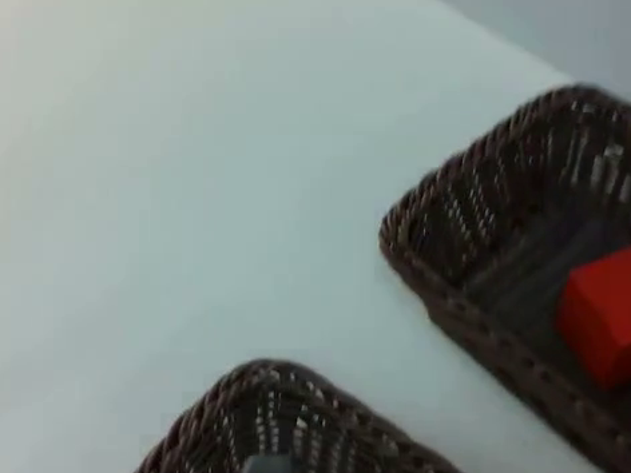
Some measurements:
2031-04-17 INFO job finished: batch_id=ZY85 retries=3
Which is the more faraway one, the red cube located at (630, 310) or the point at (24, 226)?
I'd go with the point at (24, 226).
What's farther from the viewpoint: the point at (424, 24) or the point at (210, 183)?
Looks like the point at (424, 24).
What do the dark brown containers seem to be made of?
Woven wicker or a similar material
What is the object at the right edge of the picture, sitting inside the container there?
It is a red block that looks like a cube.
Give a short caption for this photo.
Two dark baskets on a white surface, one holding a red block
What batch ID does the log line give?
ZY85
